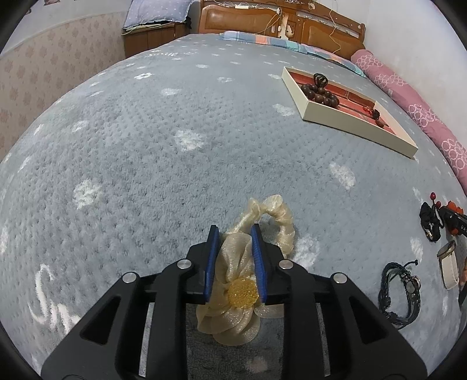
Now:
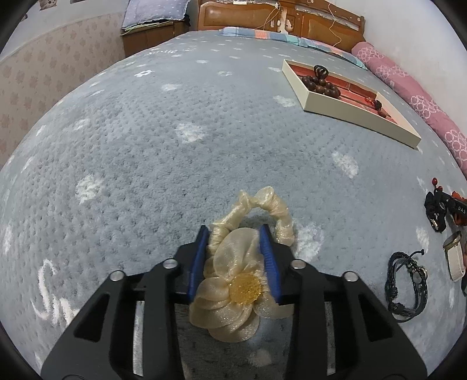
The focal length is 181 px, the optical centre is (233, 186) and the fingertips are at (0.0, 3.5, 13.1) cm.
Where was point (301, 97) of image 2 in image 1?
[300, 106]
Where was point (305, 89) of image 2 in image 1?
[305, 98]
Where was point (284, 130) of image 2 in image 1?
[283, 140]
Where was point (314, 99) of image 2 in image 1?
[313, 109]
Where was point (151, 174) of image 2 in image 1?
[150, 182]
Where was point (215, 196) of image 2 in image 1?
[214, 206]
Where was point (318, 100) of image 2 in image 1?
[317, 110]
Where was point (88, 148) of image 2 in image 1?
[86, 151]
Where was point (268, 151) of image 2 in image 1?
[267, 161]
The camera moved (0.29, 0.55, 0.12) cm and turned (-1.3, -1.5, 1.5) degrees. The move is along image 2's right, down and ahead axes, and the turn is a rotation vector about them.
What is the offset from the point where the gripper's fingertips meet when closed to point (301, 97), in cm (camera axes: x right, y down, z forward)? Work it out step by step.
Same point in image 1: (300, 106)
Lens distortion: too large to triangulate
Depth by eye ≈ 26.6 cm
Right of the camera ≈ 11.5 cm
Down from the camera ≈ -15.2 cm
From the fingertips = (right, down, depth) − fingertips = (11.5, -15.2, 26.6) − (0.0, 3.5, 13.1) = (11.5, -18.7, 13.5) cm
Between the fingers? no
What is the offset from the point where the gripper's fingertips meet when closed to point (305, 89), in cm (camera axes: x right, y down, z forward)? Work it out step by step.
Same point in image 1: (305, 98)
Lens distortion: too large to triangulate
Depth by eye ≈ 24.0 cm
Right of the camera ≈ 11.4 cm
Down from the camera ≈ -15.2 cm
From the fingertips = (right, down, depth) − fingertips = (11.4, -15.2, 24.0) − (0.0, 3.5, 13.1) = (11.4, -18.7, 10.9) cm
Between the fingers? no
